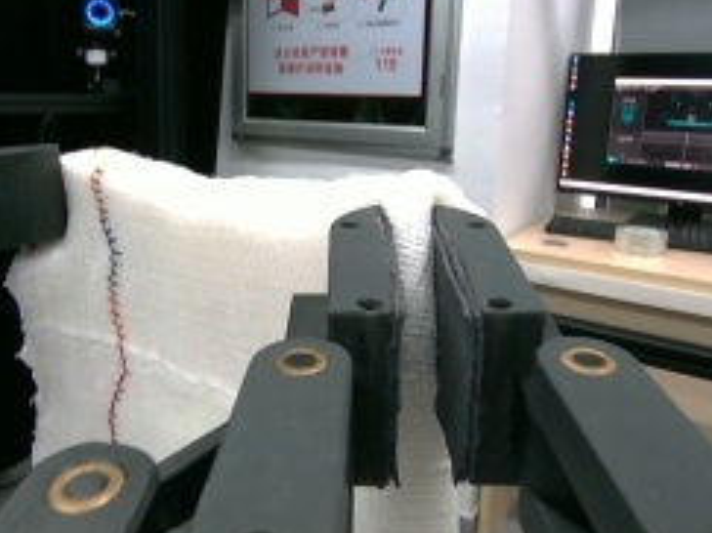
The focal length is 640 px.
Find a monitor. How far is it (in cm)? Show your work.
Pixel: (701, 133)
Edge pixels: (709, 55), (711, 210)
Size in the image = sqrt((711 - 709)^2 + (210 - 55)^2) = 155 px
Actual size ≈ 35.7 cm
Depth = focal length * actual size / size in the image = 640 * 35.7 / 155 = 147.4 cm
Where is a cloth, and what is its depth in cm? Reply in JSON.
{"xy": [153, 297], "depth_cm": 16.2}
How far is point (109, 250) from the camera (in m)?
0.164
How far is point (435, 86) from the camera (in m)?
1.369
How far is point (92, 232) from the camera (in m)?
0.165
